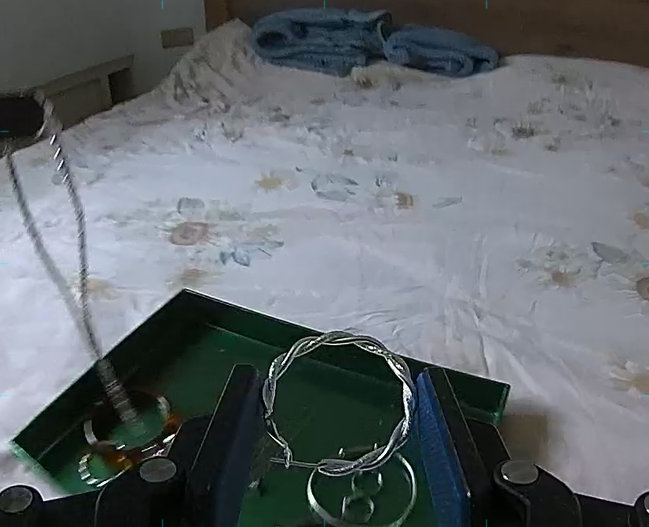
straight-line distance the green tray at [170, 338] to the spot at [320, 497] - 21.2 cm
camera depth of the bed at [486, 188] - 69.4 cm
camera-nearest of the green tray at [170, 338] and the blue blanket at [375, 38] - the green tray
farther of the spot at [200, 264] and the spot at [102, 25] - the spot at [102, 25]
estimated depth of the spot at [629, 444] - 29.0 cm
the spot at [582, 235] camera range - 56.1 cm
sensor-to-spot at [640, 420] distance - 30.7 cm
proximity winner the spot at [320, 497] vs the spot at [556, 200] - the spot at [320, 497]
